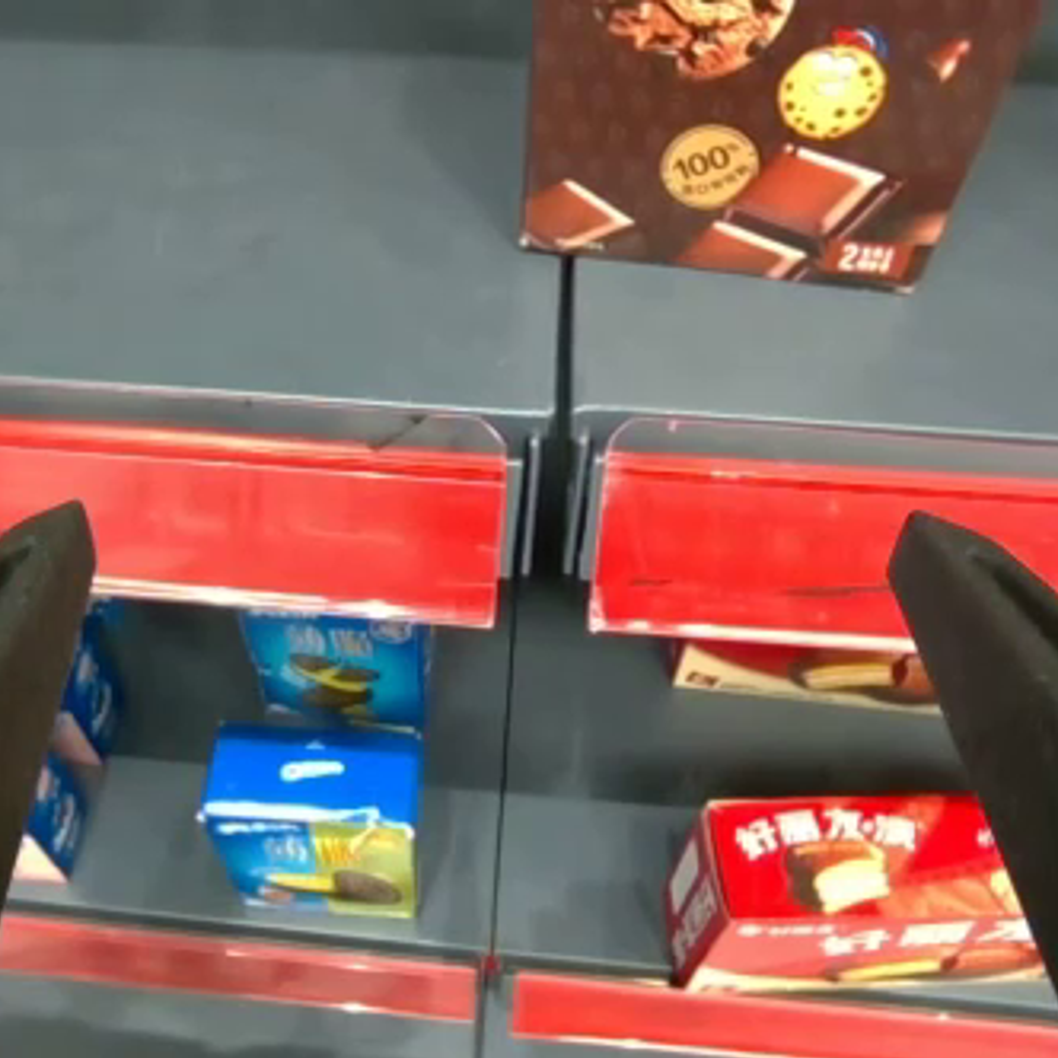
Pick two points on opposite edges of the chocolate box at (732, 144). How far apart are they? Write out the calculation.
Real span: about 9.1 cm
Endpoints: (527, 144), (983, 144)
Span in pixels = 983 - 527 = 456 px
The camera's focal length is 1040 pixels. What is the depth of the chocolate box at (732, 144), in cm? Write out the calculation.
Depth = focal length * real span / span in pixels = 1040 * 9.1 / 456 = 20.8 cm
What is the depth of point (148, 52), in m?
0.311
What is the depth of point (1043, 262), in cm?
24.3
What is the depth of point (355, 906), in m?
0.547
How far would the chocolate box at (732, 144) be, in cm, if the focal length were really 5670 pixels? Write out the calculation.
Depth = focal length * real span / span in pixels = 5670 * 9.1 / 456 = 113.2 cm
